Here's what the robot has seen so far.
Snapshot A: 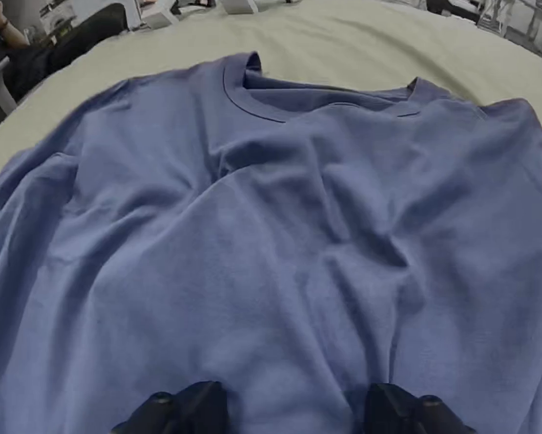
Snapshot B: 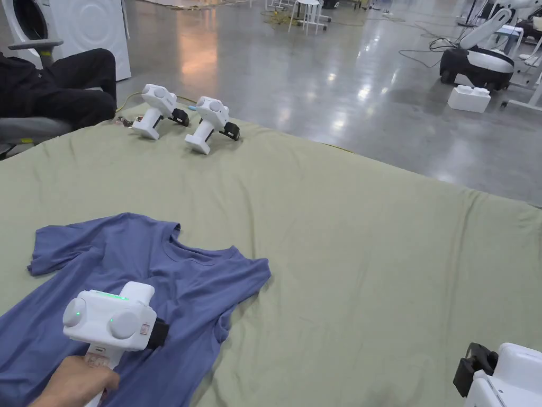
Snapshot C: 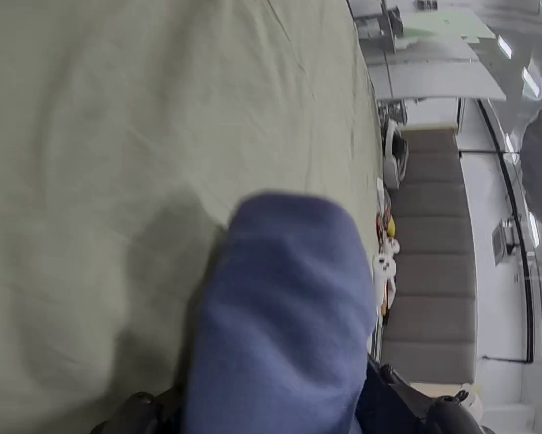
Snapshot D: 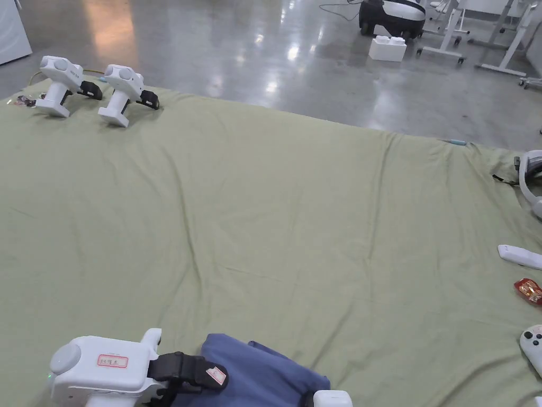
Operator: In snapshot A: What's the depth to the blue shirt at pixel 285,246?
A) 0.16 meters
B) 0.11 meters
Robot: A
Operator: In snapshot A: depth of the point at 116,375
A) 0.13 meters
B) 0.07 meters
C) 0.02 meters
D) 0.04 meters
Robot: A
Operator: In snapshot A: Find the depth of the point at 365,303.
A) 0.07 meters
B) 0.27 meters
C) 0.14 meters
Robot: C
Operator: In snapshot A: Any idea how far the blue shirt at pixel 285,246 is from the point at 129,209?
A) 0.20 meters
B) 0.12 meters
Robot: B
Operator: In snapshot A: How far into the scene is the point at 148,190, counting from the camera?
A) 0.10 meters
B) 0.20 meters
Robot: B
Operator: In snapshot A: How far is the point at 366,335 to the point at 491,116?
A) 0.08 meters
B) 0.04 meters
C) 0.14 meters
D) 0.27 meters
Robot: D
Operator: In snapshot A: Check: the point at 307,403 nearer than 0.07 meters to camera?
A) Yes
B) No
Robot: B
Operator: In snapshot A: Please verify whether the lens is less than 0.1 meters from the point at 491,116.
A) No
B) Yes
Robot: A
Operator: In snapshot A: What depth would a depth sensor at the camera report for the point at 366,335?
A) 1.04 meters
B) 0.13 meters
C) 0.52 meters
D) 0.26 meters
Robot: B
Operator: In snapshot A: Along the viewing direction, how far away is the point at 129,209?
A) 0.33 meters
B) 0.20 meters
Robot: B
